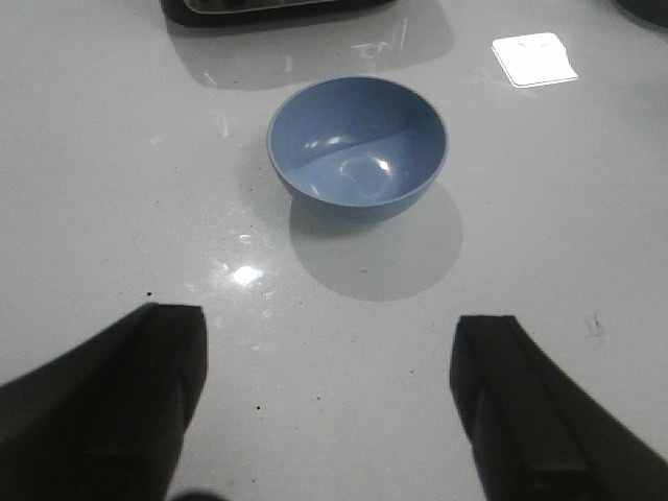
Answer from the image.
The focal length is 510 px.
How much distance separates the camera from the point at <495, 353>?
around 3.7 in
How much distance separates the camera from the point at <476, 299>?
around 14.2 in
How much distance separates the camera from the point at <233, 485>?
around 11.6 in
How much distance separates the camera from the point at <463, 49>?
around 20.7 in
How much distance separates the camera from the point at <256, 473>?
around 11.7 in
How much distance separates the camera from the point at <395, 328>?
around 13.7 in
